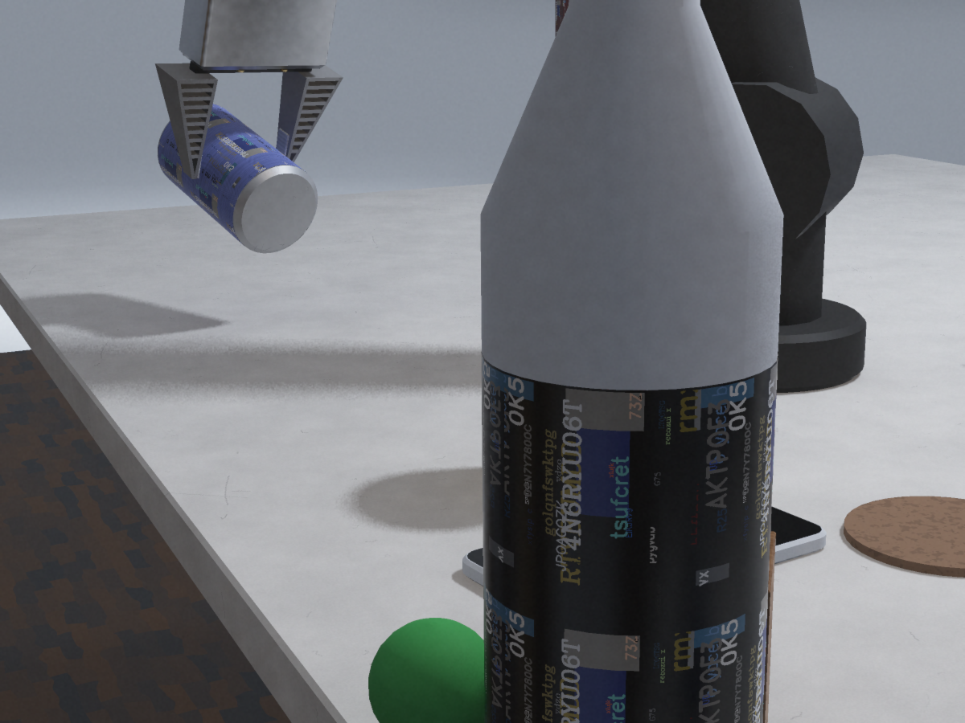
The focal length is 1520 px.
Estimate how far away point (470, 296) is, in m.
1.163
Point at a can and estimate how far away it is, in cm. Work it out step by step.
Position in the image: (244, 184)
Edges: (207, 213), (266, 140)
Apparent size = sqrt((266 - 207)^2 + (213 - 140)^2) = 94 px
Real size: about 6.4 cm
Distance from the camera = focal length * real size / apparent size = 1520 * 6.4 / 94 = 103.5 cm
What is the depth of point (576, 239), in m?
0.350
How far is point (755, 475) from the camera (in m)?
0.376
